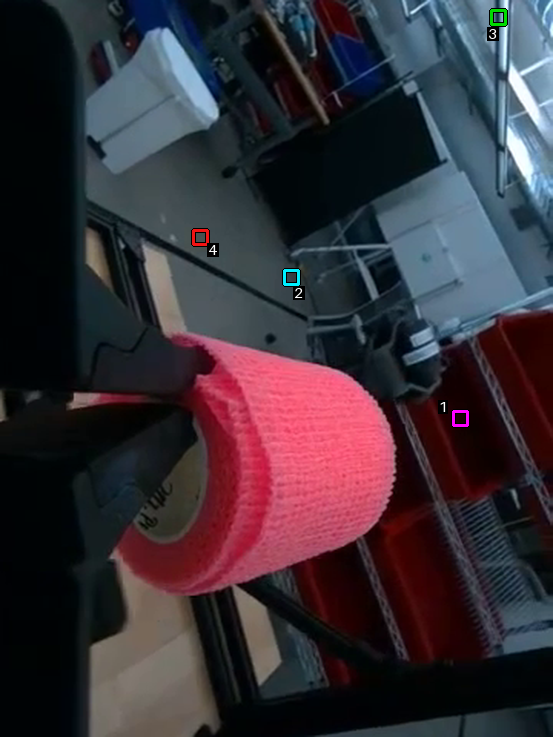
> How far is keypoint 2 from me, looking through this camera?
It's roughly 15.5ft from the lens.
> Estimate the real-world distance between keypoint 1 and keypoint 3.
That's roughly 10.2ft.
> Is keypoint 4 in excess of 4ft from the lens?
Yes
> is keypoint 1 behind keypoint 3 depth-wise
No
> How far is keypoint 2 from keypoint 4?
That's roughly 5.5ft.
